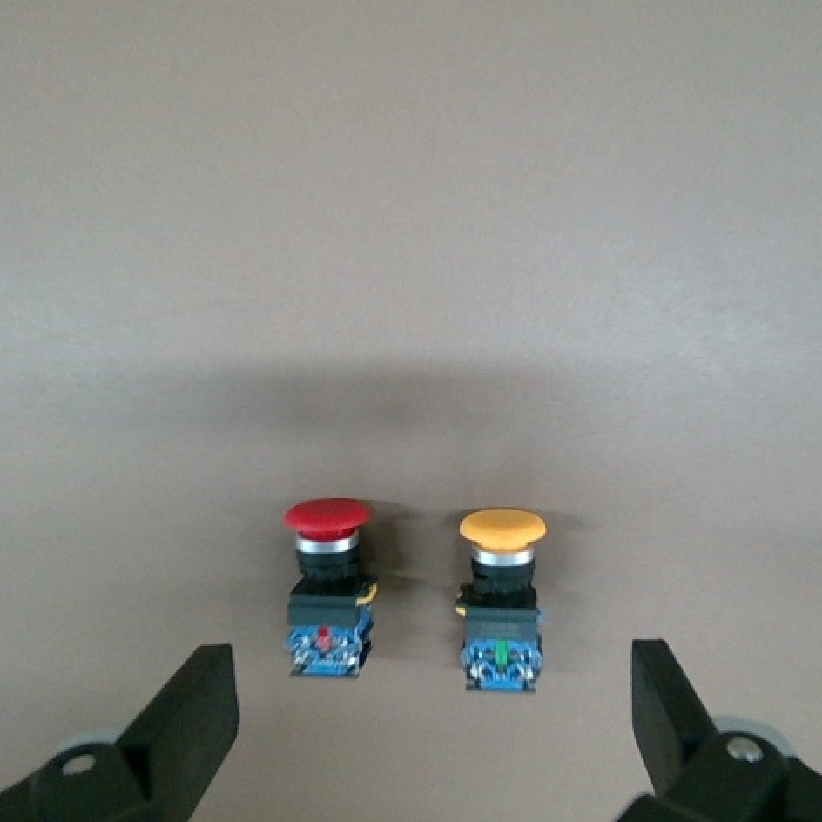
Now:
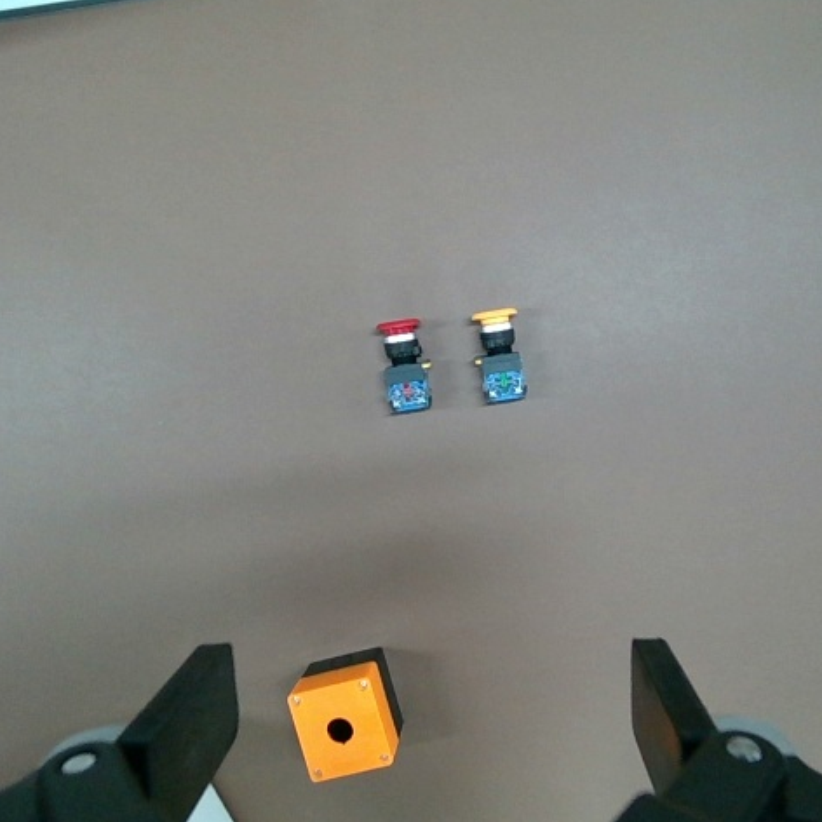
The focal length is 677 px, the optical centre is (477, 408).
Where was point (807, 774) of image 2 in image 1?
on the gripper
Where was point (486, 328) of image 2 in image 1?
[485, 555]
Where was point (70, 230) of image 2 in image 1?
out of view
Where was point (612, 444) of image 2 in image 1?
hidden
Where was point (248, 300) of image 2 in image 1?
[81, 417]
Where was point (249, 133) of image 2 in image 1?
[119, 124]
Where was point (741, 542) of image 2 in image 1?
out of view
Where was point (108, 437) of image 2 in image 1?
out of view
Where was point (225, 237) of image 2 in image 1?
[55, 302]
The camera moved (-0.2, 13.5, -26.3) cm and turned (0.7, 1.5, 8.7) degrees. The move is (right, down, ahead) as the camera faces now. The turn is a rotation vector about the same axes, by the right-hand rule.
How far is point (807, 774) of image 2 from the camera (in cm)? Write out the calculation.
Same point in image 1: it moves with the camera, so can't triangulate
Depth by eye ≈ 10.6 cm
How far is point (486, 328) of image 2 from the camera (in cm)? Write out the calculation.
Same point in image 1: (485, 555)
Lens distortion: small
With the camera's turn undone = (485, 555) rotated by (-0.7, -1.5, -8.7) degrees = (490, 562)
Parallax in y = 562 − 328 = 234 px
Pixels from centre = 562 − 408 = 154 px
Depth = (focal length × move down − pixels from centre × move ahead) ÷ parallax = (677 × 13.5 − 154 × (-26.3)) ÷ 234 = (9139.5 − (-4050.2)) ÷ 234 = 13189.7 ÷ 234 = 56.4 cm
